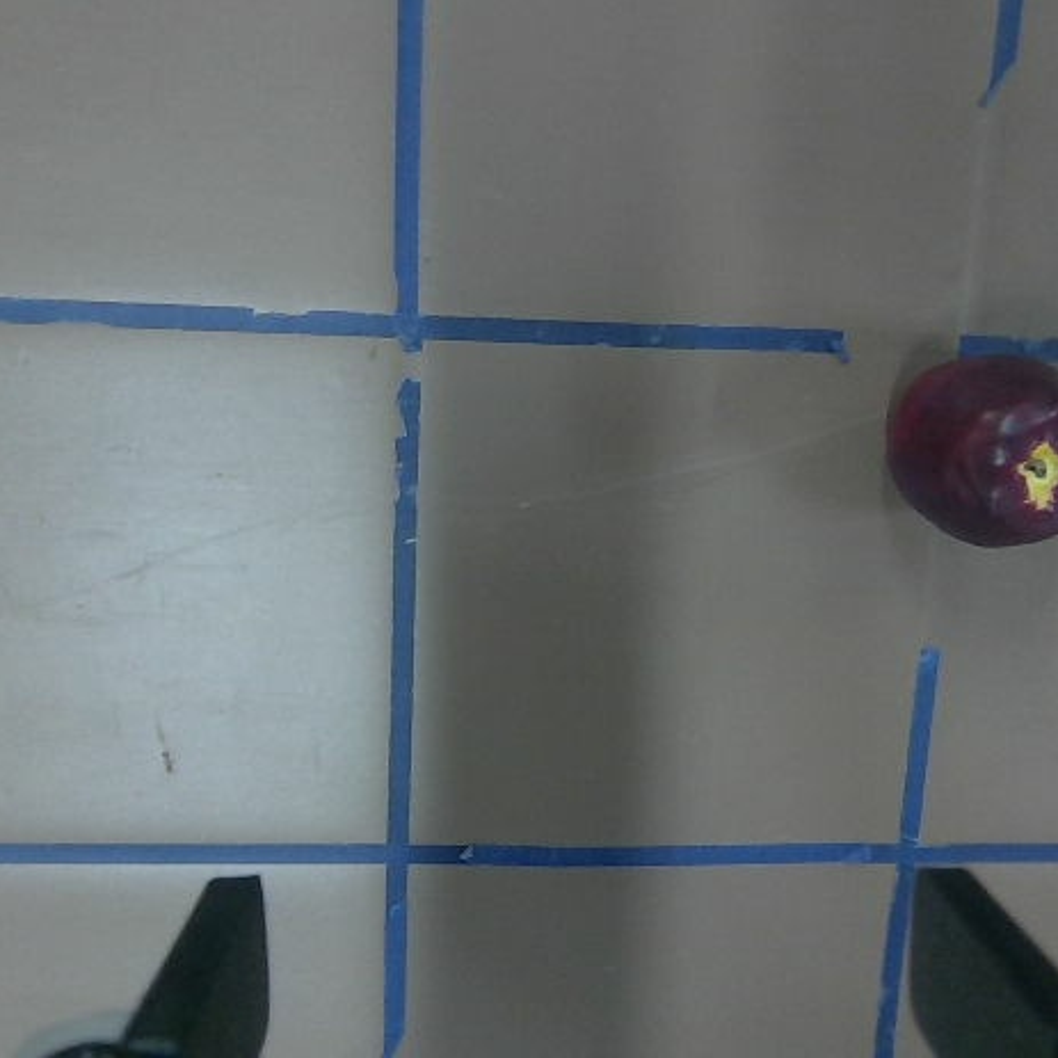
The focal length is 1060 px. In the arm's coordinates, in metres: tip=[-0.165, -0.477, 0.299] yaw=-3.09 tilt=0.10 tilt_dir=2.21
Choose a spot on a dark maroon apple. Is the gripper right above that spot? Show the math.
Dark maroon apple: pixel (999, 442)
Spot straight below the gripper: (489, 514)
Gap right in the picture ≈ 0.188 m
Gap up in the picture ≈ 0.037 m
Picture right, in the arm's axes = (cos(yaw), sin(yaw)) = (cos(-3.09), sin(-3.09)) = (-0.999, -0.052)
Picture up, in the arm's axes = (-sin(yaw), cos(yaw)) = (0.052, -0.999)
Move = gap right · picture right + gap up · picture up = 0.188 · (-0.999, -0.052) + 0.037 · (0.052, -0.999) = (-0.186, -0.047) m
New position = tip + move = (-0.165, -0.477) + (-0.186, -0.047) = (-0.351, -0.524) m
Distance to move = √((-0.186)² + (-0.047)²) = 0.192 m
Lined up (within 0.02 m)? 0.192 ≥ 0.02, so no
